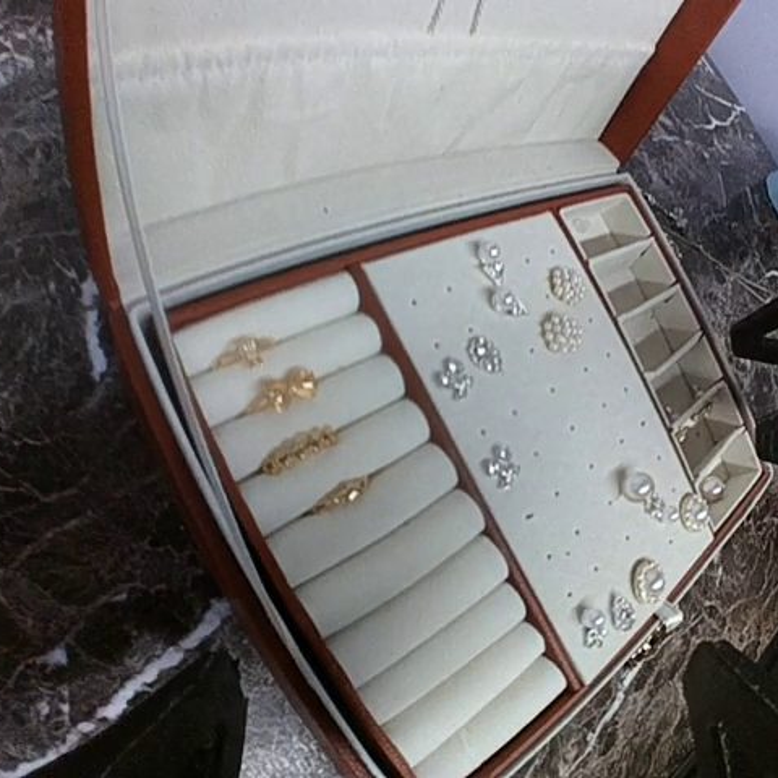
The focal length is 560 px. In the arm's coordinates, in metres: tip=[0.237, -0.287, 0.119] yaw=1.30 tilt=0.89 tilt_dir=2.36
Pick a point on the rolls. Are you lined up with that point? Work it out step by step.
Rolls: pixel (420, 608)
Where the gripper would land, going straight down: (374, 654)
Offset right in the image ≈ 0.013 m
Offset up in the image ≈ 0.012 m
Image right, in the arm's axes = (cos(yaw), sin(yaw)) = (cos(1.30), sin(1.30)) = (0.267, 0.964)
Image up, in the arm's axes = (-sin(yaw), cos(yaw)) = (-0.964, 0.267)
Move = offset right × image right + offset up × image up = 0.013 × (0.267, 0.964) + 0.012 × (-0.964, 0.267) = (-0.008, 0.016) m
Goal = tip + move = (0.237, -0.287) + (-0.008, 0.016) = (0.229, -0.271) m
Length of the move = √((-0.008)² + 0.016²) = 0.018 m
Lined up (within 0.02 m)? 0.018 < 0.02, so yes
